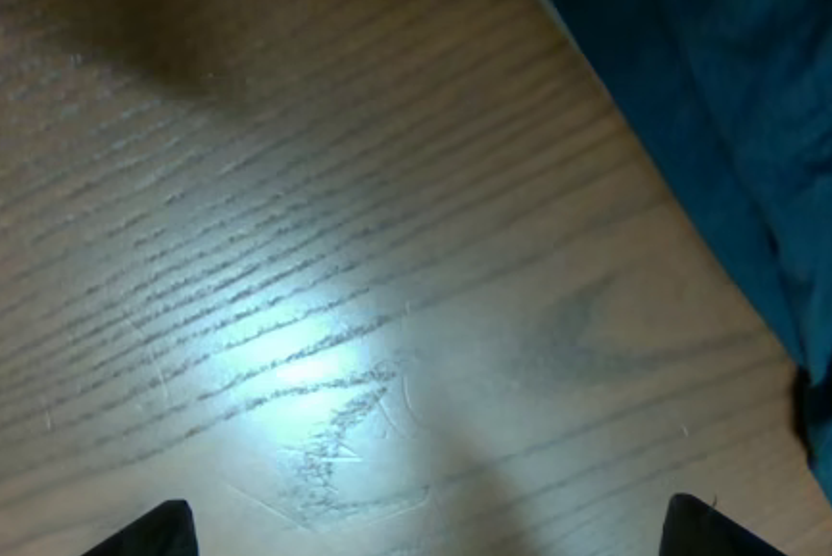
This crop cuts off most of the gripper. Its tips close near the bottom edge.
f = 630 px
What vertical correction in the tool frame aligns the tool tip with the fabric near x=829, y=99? up by 2.2 inches
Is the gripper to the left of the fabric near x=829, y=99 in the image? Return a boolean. true
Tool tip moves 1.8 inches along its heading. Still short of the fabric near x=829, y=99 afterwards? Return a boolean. true
